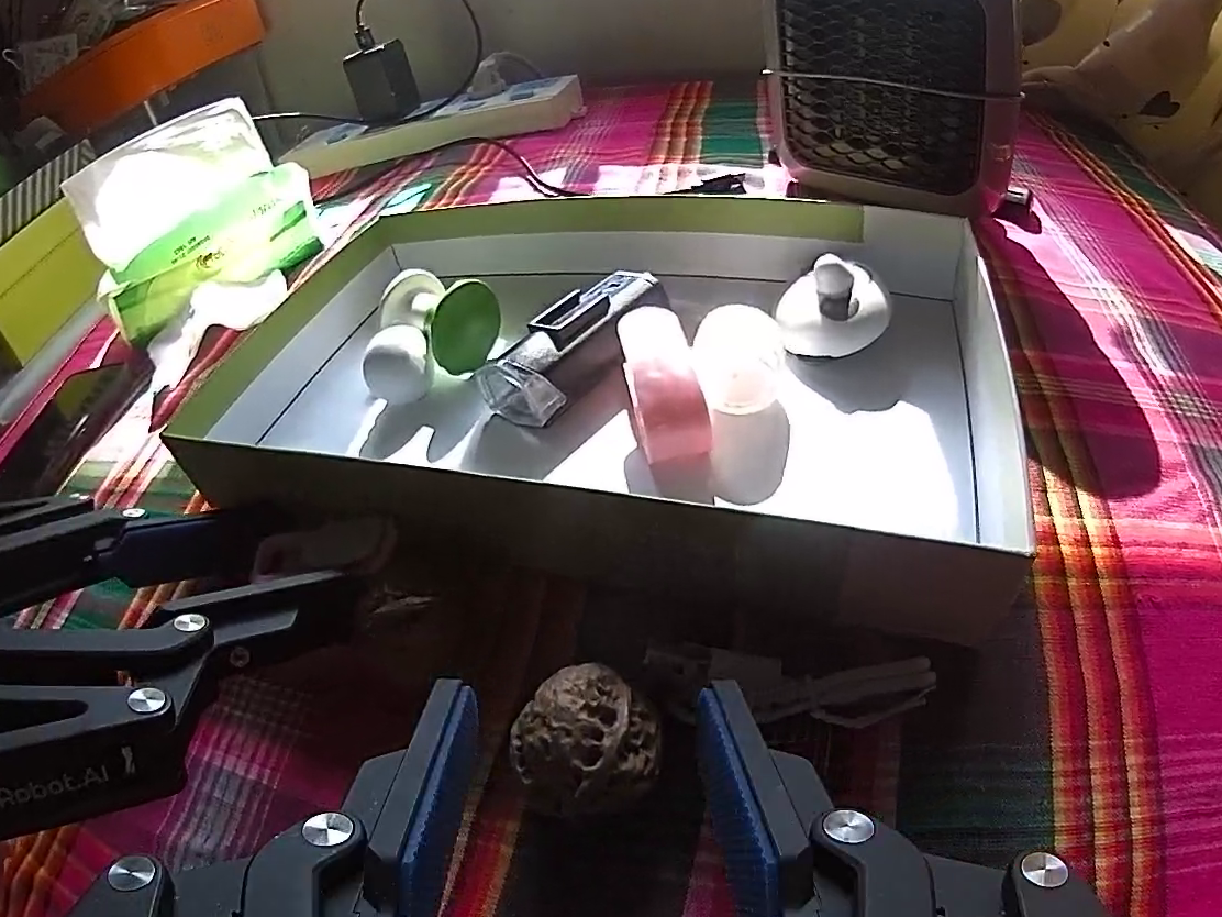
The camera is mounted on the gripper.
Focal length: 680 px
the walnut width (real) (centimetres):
2.8
